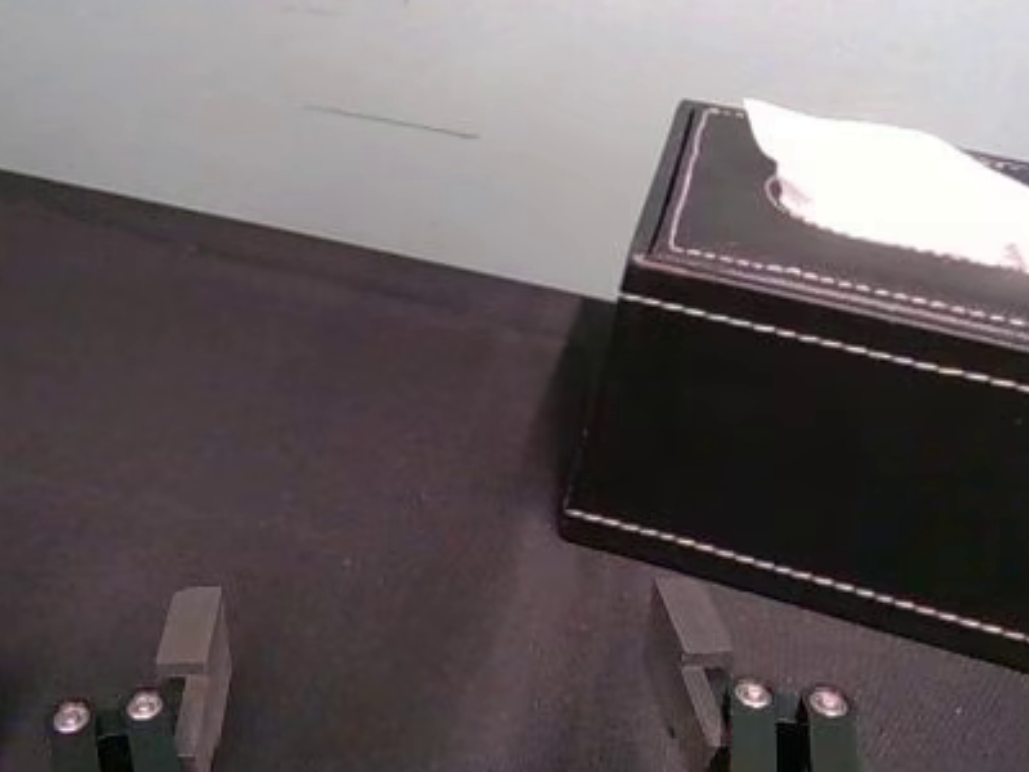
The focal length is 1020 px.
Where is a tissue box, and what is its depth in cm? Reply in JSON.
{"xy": [896, 438], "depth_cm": 24.9}
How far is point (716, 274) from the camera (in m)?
0.243
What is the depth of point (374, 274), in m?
0.423
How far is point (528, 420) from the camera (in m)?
0.350
